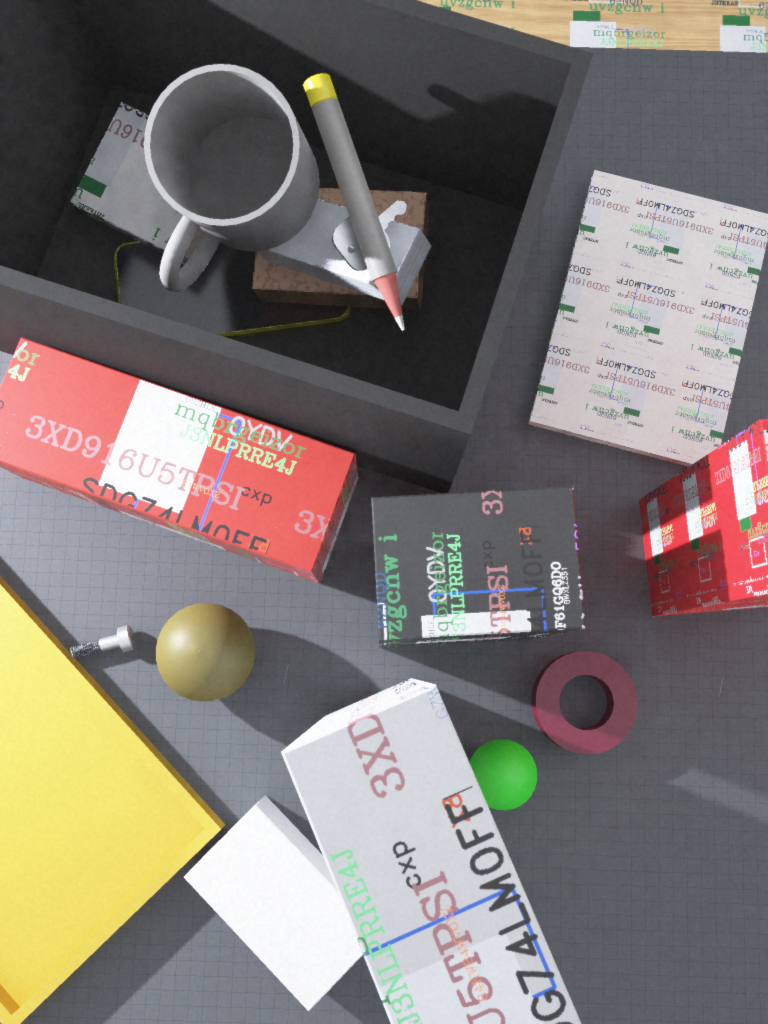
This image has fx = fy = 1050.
How wide does the mug measure? Report lengths in centimetres. Leave out the unit. 7.5
the box @ (476, 566) or the mug nearer to camera box
